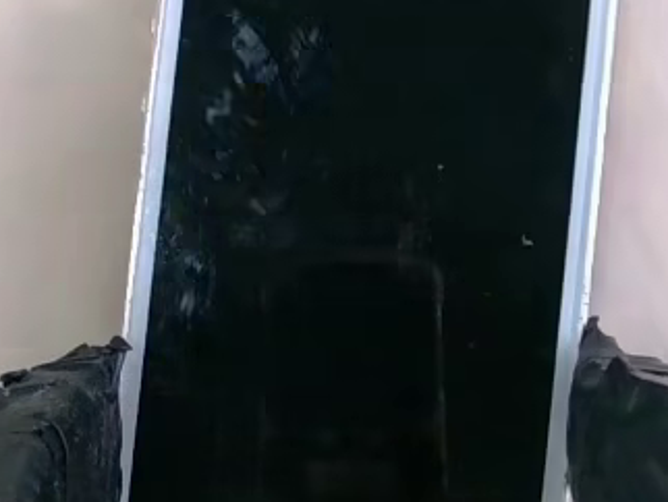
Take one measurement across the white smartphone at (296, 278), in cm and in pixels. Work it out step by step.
Actual size ≈ 5.4 cm
Opposite edges: (131, 261), (583, 309)
Size in pixels = √((583 − 131)² + (309 − 261)²) = 455 px
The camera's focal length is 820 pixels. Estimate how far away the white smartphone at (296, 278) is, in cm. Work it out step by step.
Distance from the camera = focal length × actual size / size in pixels = 820 × 5.4 / 455 = 9.7 cm
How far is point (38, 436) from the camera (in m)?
0.073
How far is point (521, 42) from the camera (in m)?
0.097
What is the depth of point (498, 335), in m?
0.095
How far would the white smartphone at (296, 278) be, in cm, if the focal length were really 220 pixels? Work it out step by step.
Distance from the camera = focal length × actual size / size in pixels = 220 × 5.4 / 455 = 2.6 cm
